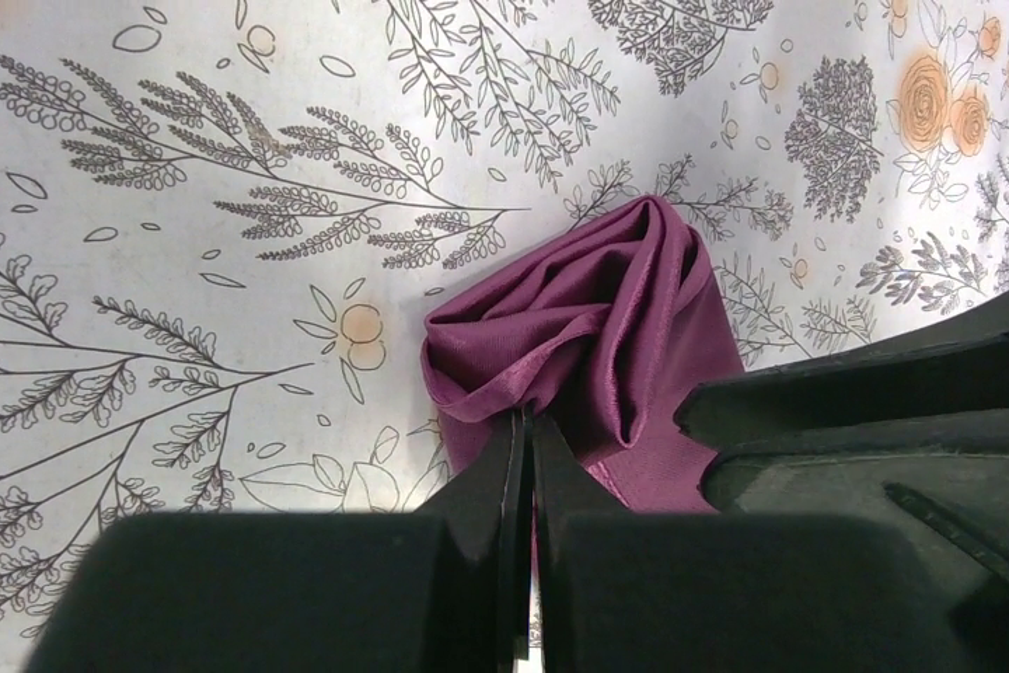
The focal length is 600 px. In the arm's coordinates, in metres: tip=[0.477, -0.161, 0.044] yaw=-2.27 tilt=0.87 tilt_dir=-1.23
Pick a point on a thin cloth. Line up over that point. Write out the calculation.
Thin cloth: pixel (586, 335)
Going straight down, the gripper lands at: (479, 395)
Error right in the image ≈ 0.016 m
Error up in the image ≈ 0.020 m
Image right, in the arm's axes = (cos(yaw), sin(yaw)) = (cos(-2.27), sin(-2.27)) = (-0.644, -0.765)
Image up, in the arm's axes = (-sin(yaw), cos(yaw)) = (0.765, -0.644)
Move = error right × image right + error up × image up = 0.016 × (-0.644, -0.765) + 0.020 × (0.765, -0.644) = (0.005, -0.025) m
Goal = tip + move = (0.477, -0.161) + (0.005, -0.025) = (0.482, -0.186) m
Distance to move = √(0.005² + (-0.025)²) = 0.025 m
Already lined up (within 0.02 m)? 0.025 ≥ 0.02, so no
